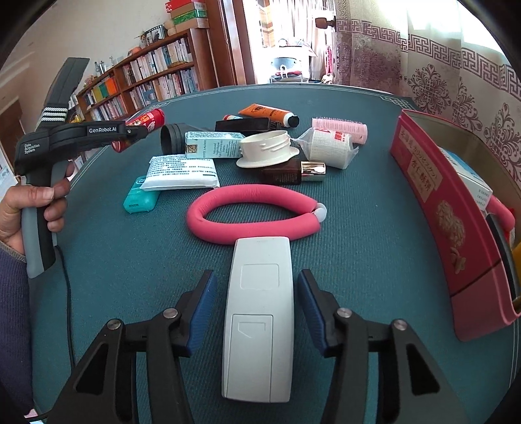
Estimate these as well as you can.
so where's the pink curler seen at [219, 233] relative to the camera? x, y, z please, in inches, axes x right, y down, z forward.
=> -1.0, 0.3, 5.6
